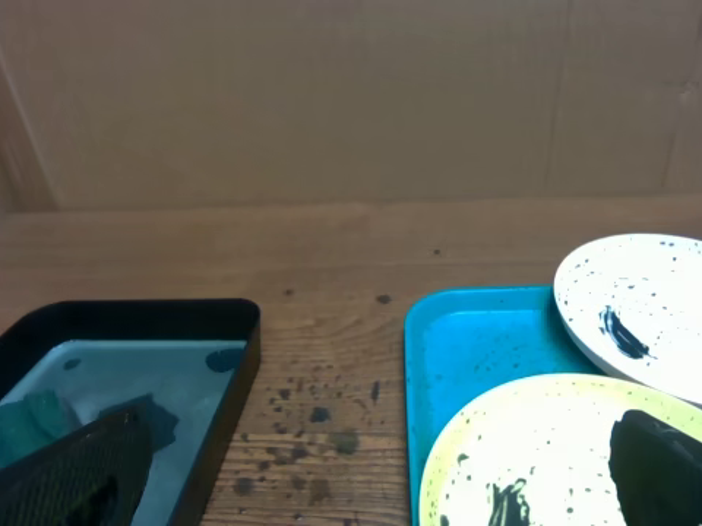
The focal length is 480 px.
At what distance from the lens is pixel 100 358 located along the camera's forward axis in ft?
1.237

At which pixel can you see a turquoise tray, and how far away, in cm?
[483,351], 35.0 cm

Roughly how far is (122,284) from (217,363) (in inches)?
7.55

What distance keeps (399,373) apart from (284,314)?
0.414ft

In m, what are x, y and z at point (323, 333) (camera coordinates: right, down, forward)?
(-0.022, 0.058, 0.392)

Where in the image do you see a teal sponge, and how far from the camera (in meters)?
(22, 428), 0.308 meters

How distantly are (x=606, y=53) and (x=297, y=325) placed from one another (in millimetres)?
448

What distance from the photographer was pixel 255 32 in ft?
1.790

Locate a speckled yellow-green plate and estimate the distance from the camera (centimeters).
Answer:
(556, 440), 27.4 centimeters

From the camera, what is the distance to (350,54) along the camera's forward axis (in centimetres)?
54.4

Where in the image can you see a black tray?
(227, 386)

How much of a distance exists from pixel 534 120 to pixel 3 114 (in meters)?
0.670

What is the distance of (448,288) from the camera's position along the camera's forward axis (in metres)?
0.406

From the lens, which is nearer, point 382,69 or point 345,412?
point 345,412

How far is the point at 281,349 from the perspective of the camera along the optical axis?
1.242 ft

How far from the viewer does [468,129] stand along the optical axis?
1.863 feet

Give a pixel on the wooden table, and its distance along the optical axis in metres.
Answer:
[323,249], 0.523 metres

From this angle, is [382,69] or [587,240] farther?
[382,69]

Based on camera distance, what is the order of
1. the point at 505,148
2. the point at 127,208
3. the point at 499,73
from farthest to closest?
the point at 127,208 > the point at 505,148 > the point at 499,73

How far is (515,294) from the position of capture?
39.4 centimetres

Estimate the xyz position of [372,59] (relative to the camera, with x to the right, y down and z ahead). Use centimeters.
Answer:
(2.5, -23.4, 54.3)

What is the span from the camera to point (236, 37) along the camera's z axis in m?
0.551
